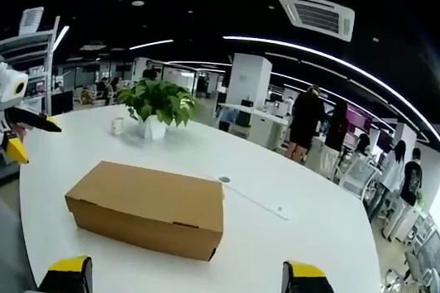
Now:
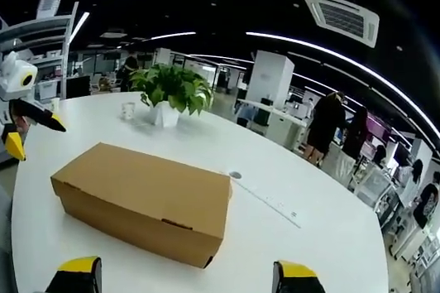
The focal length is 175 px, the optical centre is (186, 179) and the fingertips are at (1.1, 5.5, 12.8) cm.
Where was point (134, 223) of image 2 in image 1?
[145, 228]
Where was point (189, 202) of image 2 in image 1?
[191, 206]
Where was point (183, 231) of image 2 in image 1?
[190, 230]
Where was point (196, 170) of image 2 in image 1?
[190, 178]
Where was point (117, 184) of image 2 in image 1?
[128, 197]
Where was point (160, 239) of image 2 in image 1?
[170, 239]
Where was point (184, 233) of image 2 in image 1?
[190, 232]
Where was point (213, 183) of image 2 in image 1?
[207, 189]
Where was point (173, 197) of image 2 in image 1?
[177, 204]
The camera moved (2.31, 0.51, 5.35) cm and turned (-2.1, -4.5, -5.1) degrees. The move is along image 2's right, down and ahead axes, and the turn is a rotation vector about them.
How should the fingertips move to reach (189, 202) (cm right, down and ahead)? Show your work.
In image 1: (191, 206)
Lens distortion: too large to triangulate
Estimated depth ≈ 25.1 cm
Right of the camera = (x - centre x) * depth / focal length = (189 - 186) * 25.1 / 175 = 0.4 cm
Down from the camera = (y - centre y) * depth / focal length = (202 - 179) * 25.1 / 175 = 3.3 cm
Offset = (right, down, depth) - fingertips = (0.4, 3.3, 25.1) - (1.1, 5.5, 12.8) = (-0.7, -2.2, 12.3) cm
Would the fingertips close on that exact spot? no
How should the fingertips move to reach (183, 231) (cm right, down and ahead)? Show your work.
In image 1: (190, 230)
Lens distortion: small
Without the rotation = (190, 230) rotated by (2.1, 4.5, 5.1) degrees = (199, 224)
Disparity in x = 199 - 183 = 16 px
Pixels from centre = 199 - 186 = 13 px
Depth = (focal length * move right - pixels from centre * move ahead) / disparity = (175 * 2.31 - 13 * 5.35) / 16 = (404.25 - 69.55) / 16 = 334.7 / 16 = 20.9 cm
Right of the camera ≈ -0.3 cm
Down from the camera ≈ 6.4 cm
Offset = (right, down, depth) - fingertips = (-0.3, 6.4, 20.9) - (1.1, 5.5, 12.8) = (-1.4, 0.9, 8.1) cm
Would the fingertips close on that exact spot? no
